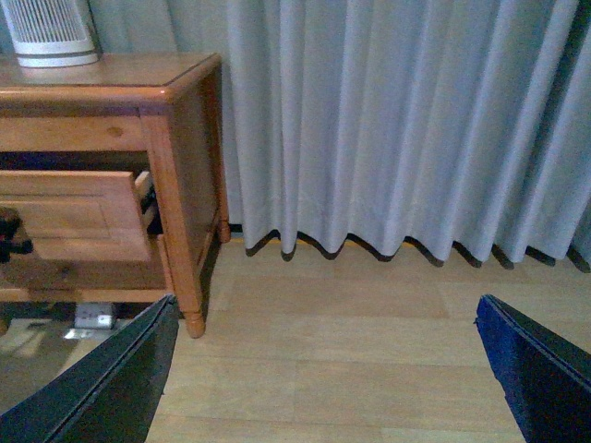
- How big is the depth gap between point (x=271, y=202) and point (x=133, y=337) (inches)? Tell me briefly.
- Point (x=271, y=202) is more remote from the camera than point (x=133, y=337) by 35.5in.
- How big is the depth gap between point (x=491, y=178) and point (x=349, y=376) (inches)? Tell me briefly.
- Point (x=491, y=178) is more remote from the camera than point (x=349, y=376) by 5.9in.
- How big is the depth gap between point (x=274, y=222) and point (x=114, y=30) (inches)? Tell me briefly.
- Point (x=274, y=222) is more remote from the camera than point (x=114, y=30) by 9.4in.
